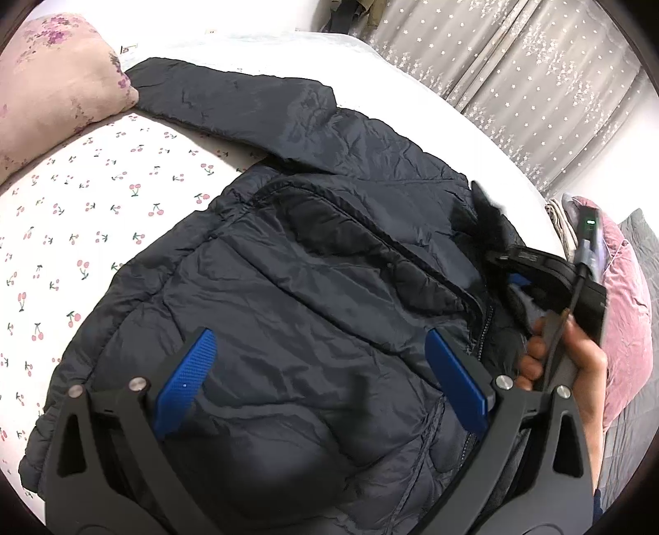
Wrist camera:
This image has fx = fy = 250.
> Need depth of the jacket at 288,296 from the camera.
15.9 centimetres
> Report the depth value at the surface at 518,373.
14.2 centimetres
